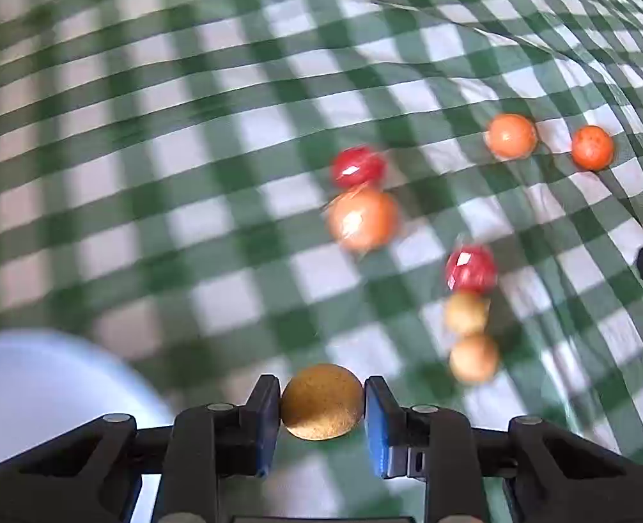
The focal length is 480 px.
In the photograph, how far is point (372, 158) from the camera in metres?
0.297

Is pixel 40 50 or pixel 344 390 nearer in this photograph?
pixel 344 390

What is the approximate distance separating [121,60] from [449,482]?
1.247 feet

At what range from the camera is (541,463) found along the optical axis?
74mm

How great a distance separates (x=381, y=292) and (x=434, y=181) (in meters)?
0.094

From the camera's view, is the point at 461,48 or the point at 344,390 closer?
the point at 344,390

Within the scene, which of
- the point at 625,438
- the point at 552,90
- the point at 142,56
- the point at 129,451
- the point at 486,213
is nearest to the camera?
the point at 129,451

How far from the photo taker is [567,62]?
1.268 ft

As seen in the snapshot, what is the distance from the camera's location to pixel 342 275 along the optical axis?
0.280 metres

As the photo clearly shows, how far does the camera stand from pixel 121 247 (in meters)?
0.271

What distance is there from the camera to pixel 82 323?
246 mm

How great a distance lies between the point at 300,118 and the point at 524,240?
0.178 meters

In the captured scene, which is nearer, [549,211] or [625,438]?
[625,438]

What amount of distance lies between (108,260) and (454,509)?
10.01 inches

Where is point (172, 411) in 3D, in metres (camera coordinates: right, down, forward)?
(-0.077, 0.077, 0.230)

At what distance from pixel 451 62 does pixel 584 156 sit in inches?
5.50

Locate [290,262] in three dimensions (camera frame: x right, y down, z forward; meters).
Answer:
(-0.018, 0.001, 0.280)

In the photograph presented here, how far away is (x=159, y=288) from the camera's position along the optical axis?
0.862 ft

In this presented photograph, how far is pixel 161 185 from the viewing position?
293 millimetres

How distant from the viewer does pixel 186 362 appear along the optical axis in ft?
0.803

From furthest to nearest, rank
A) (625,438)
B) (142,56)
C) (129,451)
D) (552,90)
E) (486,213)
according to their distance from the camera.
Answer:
(552,90)
(142,56)
(486,213)
(625,438)
(129,451)

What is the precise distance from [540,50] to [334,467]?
15.64 inches

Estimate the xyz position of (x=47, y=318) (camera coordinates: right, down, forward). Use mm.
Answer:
(-159, 32, 243)
